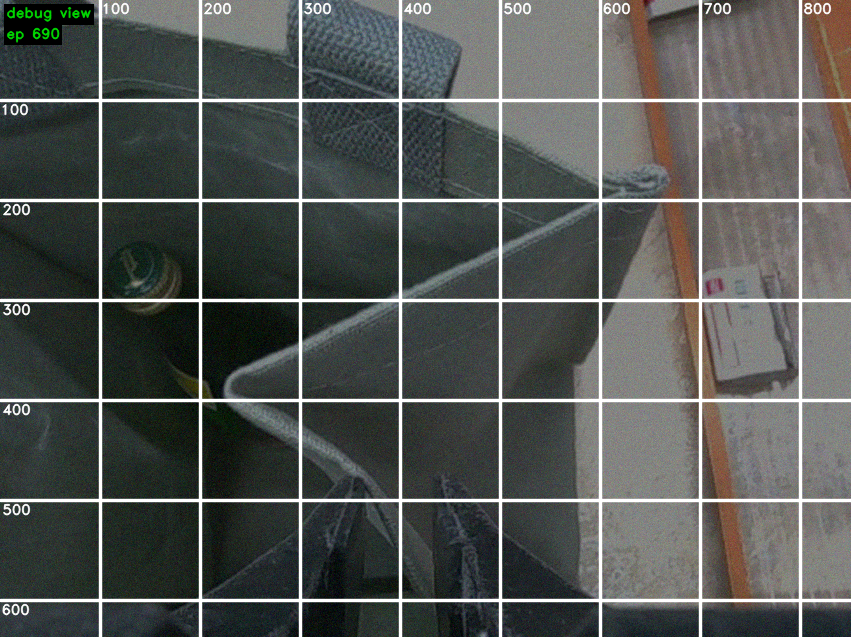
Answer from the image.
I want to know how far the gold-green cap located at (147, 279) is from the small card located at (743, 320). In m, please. about 0.324 metres
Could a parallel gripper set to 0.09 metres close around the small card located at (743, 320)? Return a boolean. true
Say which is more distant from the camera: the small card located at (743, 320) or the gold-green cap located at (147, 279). the small card
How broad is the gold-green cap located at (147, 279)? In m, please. about 0.030 metres
